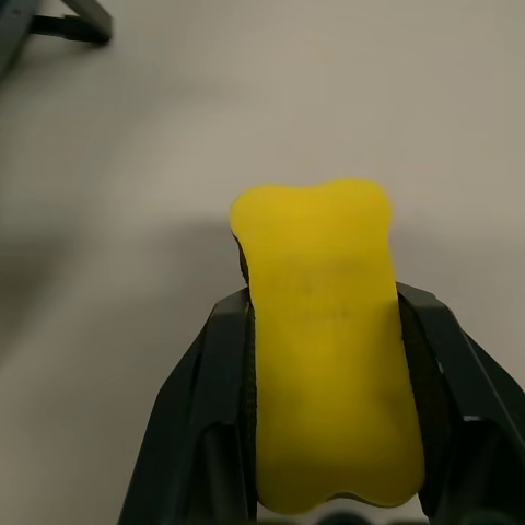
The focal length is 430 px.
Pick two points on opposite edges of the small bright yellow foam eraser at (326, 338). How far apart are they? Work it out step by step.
Real size ≈ 6.3 cm
Edges: (311, 187), (342, 494)
Apparent size = sqrt((342 - 311)^2 + (494 - 187)^2) = 309 px
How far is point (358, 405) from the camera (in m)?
0.076
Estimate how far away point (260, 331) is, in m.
0.083
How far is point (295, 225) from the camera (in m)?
0.095
